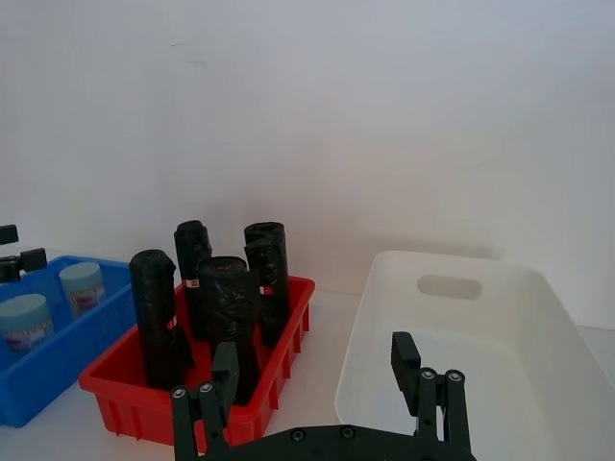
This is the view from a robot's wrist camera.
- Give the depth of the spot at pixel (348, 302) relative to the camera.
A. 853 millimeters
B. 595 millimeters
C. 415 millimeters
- B
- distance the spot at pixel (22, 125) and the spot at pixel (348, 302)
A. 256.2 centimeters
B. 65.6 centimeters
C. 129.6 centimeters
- B
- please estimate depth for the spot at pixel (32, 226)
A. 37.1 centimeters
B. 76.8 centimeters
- B
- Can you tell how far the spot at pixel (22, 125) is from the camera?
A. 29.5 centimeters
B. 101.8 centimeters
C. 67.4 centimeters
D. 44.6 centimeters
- C
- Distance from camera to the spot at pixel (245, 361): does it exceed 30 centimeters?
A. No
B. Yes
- B
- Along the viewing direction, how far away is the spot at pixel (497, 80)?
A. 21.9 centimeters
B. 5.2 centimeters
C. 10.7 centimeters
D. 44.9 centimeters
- D
